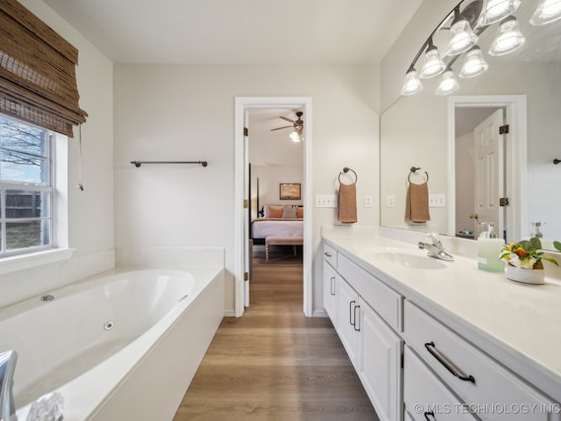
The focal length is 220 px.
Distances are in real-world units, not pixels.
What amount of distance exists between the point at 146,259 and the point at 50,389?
1.04 meters

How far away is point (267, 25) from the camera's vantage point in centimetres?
158

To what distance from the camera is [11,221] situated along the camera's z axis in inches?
51.9

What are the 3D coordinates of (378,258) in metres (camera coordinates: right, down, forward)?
(0.54, 0.27, 1.23)

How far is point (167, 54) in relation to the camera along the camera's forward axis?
1.89 meters

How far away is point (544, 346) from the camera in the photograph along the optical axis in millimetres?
447

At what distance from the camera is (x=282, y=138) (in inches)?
200

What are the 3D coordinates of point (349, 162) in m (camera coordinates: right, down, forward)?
(0.63, -0.45, 2.04)

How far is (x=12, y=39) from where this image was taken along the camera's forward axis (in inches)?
44.4

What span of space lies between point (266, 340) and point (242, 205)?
1.14 m

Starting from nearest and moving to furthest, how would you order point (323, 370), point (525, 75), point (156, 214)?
point (525, 75) → point (323, 370) → point (156, 214)

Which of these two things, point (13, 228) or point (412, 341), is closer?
point (412, 341)

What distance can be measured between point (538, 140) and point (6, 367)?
6.17ft

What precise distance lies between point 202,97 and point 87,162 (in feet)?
3.60

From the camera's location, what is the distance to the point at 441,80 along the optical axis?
1.33 meters

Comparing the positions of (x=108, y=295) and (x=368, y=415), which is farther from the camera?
(x=108, y=295)

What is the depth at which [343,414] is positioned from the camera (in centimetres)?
114

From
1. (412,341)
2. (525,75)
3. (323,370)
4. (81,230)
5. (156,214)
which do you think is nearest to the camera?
(412,341)

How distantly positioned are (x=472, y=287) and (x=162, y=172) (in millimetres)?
2256

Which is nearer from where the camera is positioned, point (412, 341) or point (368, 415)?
point (412, 341)

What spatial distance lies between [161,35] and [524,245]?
2.52 metres

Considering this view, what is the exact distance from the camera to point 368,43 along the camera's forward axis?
5.84 feet

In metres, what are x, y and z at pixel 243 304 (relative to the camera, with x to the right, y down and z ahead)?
(-0.36, 0.89, 2.08)
